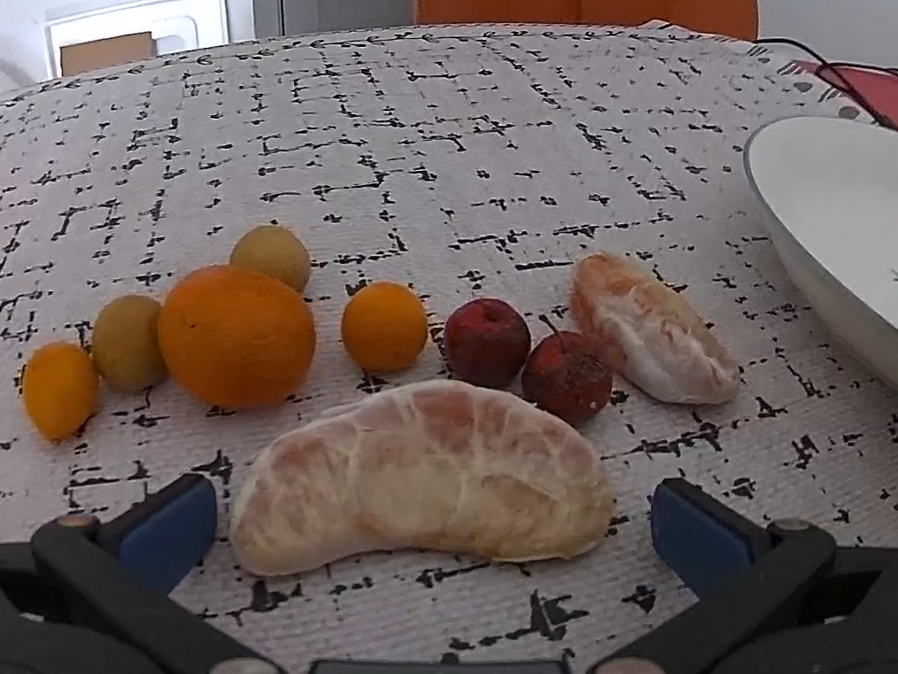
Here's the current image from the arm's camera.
Does the small orange fruit at (383, 321) have a width larger than 1.2 cm? Reply YES or NO.
YES
Kindly provide the distance between the peeled pomelo segment at (437, 465) and the small orange fruit at (383, 321). Give it in centimetres.
4.8 cm or so.
Width of the peeled pomelo segment at (437, 465) greater than 2 cm? Reply YES or NO.
YES
Distance, the plate at (865, 209) to the large orange at (235, 333)? Give it in centimetres.
About 27.5 cm apart.
distance camera the peeled pomelo segment at (437, 465)
Give it in centimetres.
That's 14.8 cm.
What's nearer the camera in this picture, the small orange fruit at (383, 321) or the plate?
The small orange fruit, I think.
What is the maximum extent of the peeled pomelo segment at (437, 465)? Give it in centimetres.
Maybe 8.2 cm.
